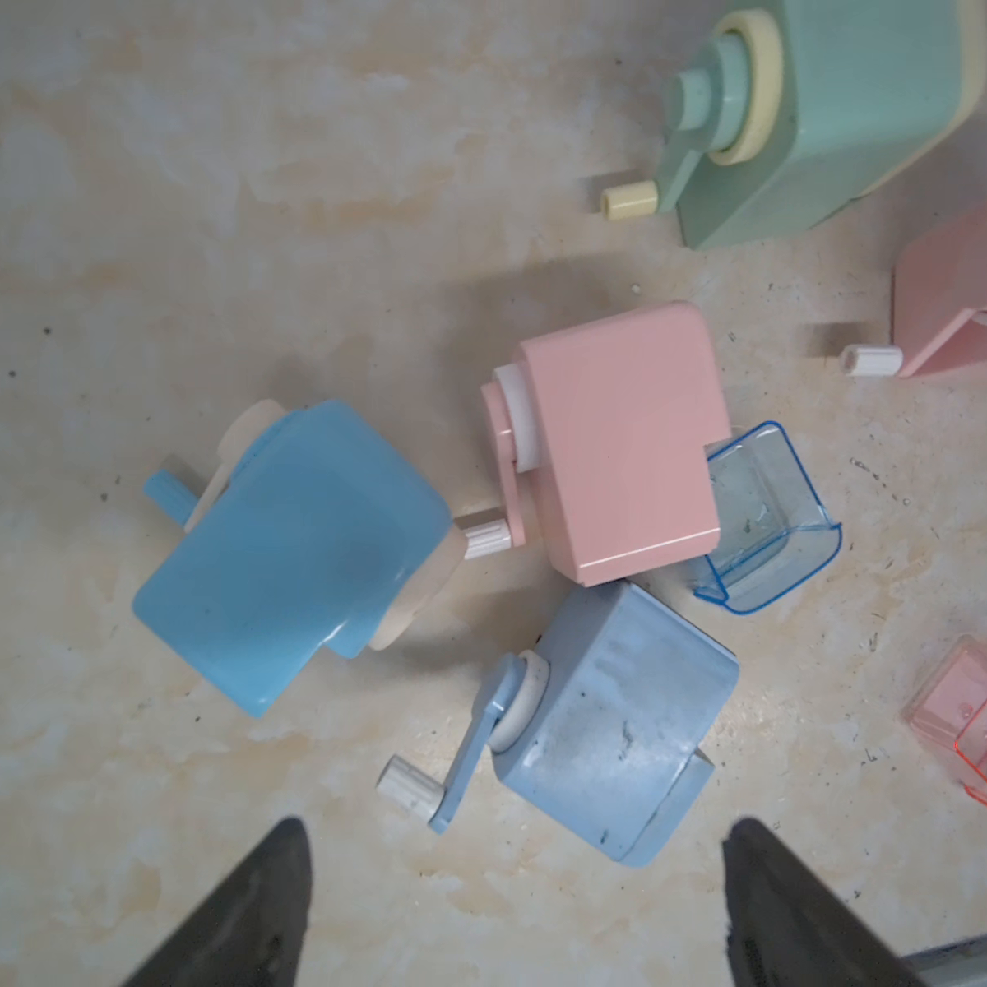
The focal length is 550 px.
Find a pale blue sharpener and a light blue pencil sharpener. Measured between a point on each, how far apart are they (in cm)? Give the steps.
Pale blue sharpener: pixel (284, 577), depth ~ 15.5 cm
Light blue pencil sharpener: pixel (596, 711), depth ~ 17.2 cm
Difference across the image ~ 9.9 cm
Depth difference = 17.2 - 15.5 = 1.7 cm
Total distance = sqrt(difference across the image**2 + depth difference**2) = sqrt(9.9**2 + 1.7**2) = 10.0 cm
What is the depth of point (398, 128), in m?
0.205
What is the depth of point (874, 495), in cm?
23.9
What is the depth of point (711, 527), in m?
0.174
